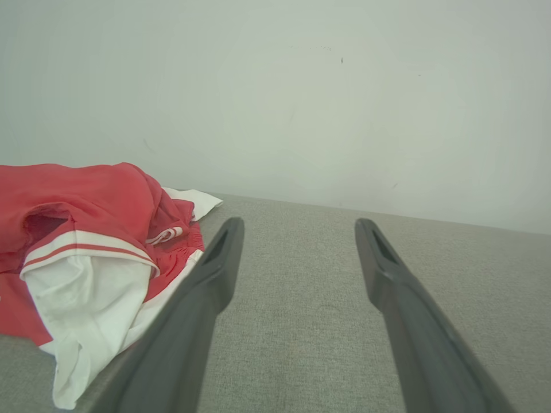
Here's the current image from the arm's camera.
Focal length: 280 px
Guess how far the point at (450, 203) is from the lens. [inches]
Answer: 26
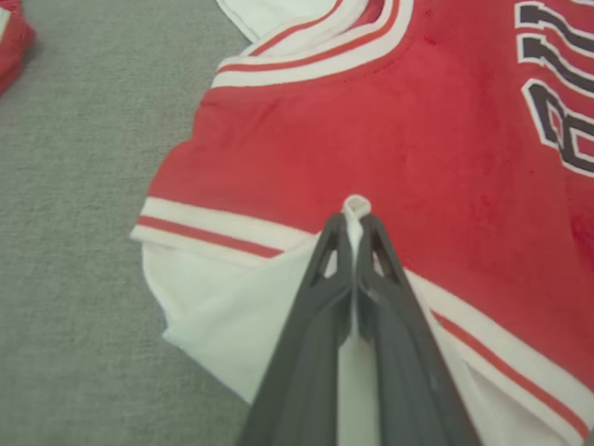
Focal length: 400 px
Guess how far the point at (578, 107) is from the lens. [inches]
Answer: 6
